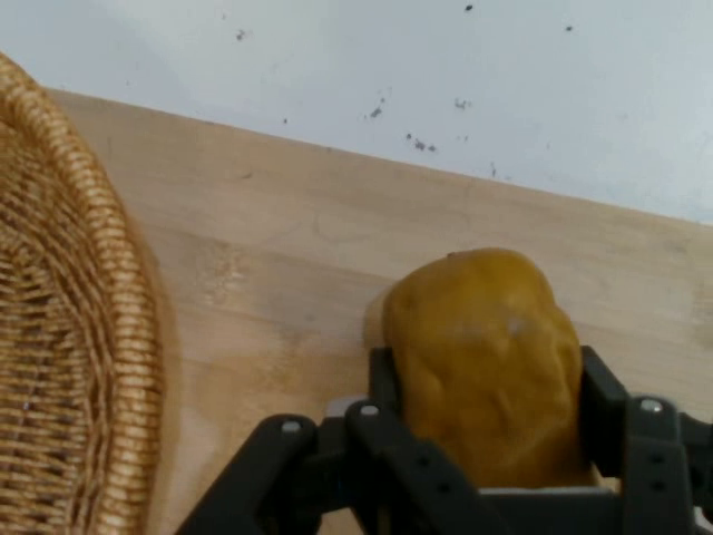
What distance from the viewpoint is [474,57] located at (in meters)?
0.285

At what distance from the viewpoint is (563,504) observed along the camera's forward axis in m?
0.109

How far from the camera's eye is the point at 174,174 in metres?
0.256

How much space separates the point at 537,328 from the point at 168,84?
0.657ft

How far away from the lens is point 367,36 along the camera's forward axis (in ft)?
0.952

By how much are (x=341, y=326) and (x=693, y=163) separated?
0.154m

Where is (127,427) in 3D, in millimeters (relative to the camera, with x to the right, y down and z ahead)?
(-53, 37, 156)

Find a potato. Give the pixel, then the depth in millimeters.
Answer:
(482, 356), 161 millimeters

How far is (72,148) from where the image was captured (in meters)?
0.175

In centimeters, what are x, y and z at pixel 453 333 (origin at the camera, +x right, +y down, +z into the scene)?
(2.4, 1.6, 16.5)

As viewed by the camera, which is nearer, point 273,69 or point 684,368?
point 684,368

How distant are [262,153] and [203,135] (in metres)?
0.024

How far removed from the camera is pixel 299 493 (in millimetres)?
128

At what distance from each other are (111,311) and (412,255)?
4.45 inches

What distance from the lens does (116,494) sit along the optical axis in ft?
0.501

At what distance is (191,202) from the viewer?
0.252 metres

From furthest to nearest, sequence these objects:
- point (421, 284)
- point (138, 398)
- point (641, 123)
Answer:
point (641, 123), point (421, 284), point (138, 398)

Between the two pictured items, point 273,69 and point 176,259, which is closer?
point 176,259
